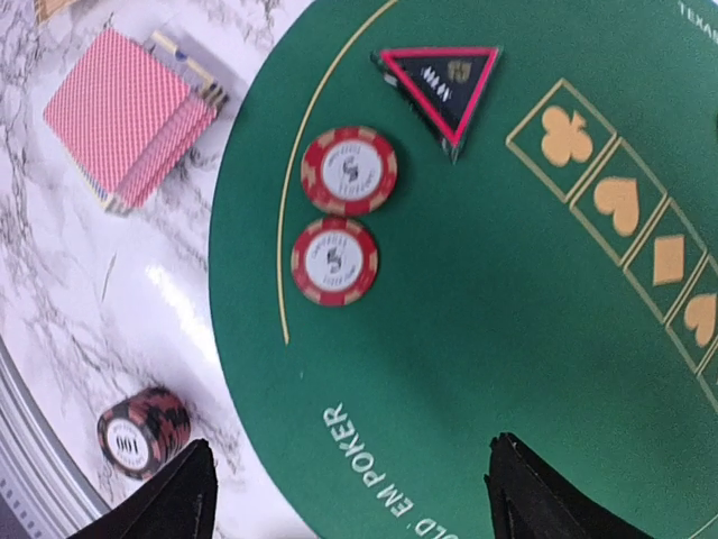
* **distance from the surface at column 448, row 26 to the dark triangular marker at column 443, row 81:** 4 cm
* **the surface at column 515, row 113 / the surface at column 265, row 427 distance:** 20 cm
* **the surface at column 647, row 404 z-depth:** 16 cm
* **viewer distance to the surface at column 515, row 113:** 17 cm
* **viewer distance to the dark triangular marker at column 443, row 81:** 17 cm
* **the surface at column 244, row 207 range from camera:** 18 cm
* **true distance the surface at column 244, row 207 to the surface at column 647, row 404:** 24 cm
